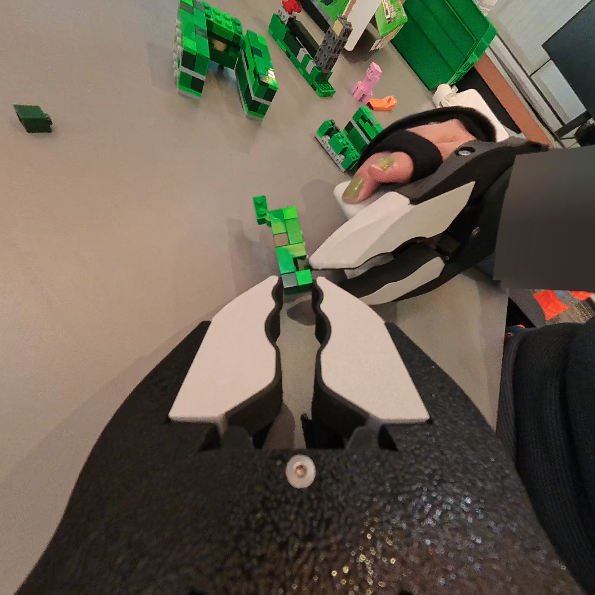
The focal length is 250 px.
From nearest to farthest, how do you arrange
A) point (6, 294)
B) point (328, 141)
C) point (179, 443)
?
point (179, 443) < point (6, 294) < point (328, 141)

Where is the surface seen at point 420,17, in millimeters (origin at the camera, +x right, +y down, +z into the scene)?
(258, -586, 522)

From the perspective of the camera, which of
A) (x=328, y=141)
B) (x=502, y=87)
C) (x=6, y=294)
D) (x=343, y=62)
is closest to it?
(x=6, y=294)

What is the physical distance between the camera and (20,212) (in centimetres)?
11.1

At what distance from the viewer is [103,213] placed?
0.420 feet

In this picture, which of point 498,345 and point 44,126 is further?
point 498,345

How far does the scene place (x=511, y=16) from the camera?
269.5cm

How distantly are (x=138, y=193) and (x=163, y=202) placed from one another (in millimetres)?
13

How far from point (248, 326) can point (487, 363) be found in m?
0.288

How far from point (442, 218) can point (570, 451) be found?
0.263 meters

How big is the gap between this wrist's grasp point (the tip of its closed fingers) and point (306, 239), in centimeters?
6.5

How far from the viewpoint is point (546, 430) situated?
0.249m

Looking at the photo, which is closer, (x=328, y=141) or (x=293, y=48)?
(x=328, y=141)

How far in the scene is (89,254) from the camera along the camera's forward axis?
0.118 metres

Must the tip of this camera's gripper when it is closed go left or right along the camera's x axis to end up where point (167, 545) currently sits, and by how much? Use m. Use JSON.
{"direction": "left", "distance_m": 0.022}

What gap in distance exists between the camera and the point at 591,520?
20.0cm

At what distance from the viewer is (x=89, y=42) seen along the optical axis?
16.1cm

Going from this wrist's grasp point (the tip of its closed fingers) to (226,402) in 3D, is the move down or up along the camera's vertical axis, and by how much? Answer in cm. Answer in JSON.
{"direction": "down", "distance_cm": 3.7}

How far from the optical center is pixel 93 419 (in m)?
0.098

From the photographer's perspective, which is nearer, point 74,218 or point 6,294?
point 6,294

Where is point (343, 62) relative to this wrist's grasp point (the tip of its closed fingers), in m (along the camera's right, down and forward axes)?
(0.070, -0.348, 0.235)

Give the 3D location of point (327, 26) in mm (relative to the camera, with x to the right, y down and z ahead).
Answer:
(31, -286, 263)

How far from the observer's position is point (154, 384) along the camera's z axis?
0.233ft

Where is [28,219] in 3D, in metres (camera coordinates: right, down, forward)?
(-0.120, -0.035, 0.111)

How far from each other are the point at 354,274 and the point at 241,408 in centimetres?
12.8

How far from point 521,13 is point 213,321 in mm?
4623

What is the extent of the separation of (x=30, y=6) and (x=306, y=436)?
0.989 ft
